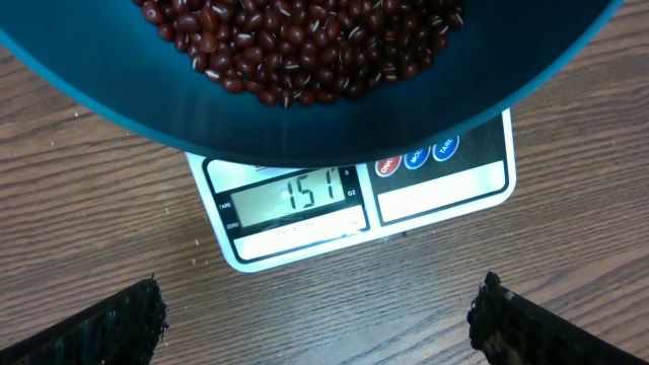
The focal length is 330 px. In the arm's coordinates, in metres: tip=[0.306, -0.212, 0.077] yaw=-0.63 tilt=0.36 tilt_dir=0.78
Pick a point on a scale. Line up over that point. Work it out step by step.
Scale: pixel (289, 214)
Spot straight below the gripper: (315, 237)
Offset right in the picture ≈ -0.012 m
Offset up in the picture ≈ 0.012 m
Picture right, in the arm's axes = (cos(yaw), sin(yaw)) = (cos(-0.63), sin(-0.63)) = (0.808, -0.589)
Picture up, in the arm's axes = (-sin(yaw), cos(yaw)) = (0.589, 0.808)
Move = offset right · picture right + offset up · picture up = -0.012 · (0.808, -0.589) + 0.012 · (0.589, 0.808) = (-0.003, 0.017) m
New position = tip + move = (0.306, -0.212) + (-0.003, 0.017) = (0.303, -0.195) m
Distance to move = √((-0.003)² + 0.017²) = 0.017 m
Lined up before the move (within 0.02 m)? 0.017 < 0.02, so yes
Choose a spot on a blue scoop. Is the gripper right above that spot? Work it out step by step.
Blue scoop: pixel (86, 42)
Spot straight below the gripper: (315, 237)
Offset right in the picture ≈ -0.062 m
Offset up in the picture ≈ 0.071 m
Picture right, in the arm's axes = (cos(yaw), sin(yaw)) = (cos(-0.63), sin(-0.63)) = (0.808, -0.589)
Picture up, in the arm's axes = (-sin(yaw), cos(yaw)) = (0.589, 0.808)
Move = offset right · picture right + offset up · picture up = -0.062 · (0.808, -0.589) + 0.071 · (0.589, 0.808) = (-0.008, 0.094) m
New position = tip + move = (0.306, -0.212) + (-0.008, 0.094) = (0.298, -0.118) m
Distance to move = √((-0.008)² + 0.094²) = 0.094 m
Lined up (within 0.02 m)? 0.094 ≥ 0.02, so no
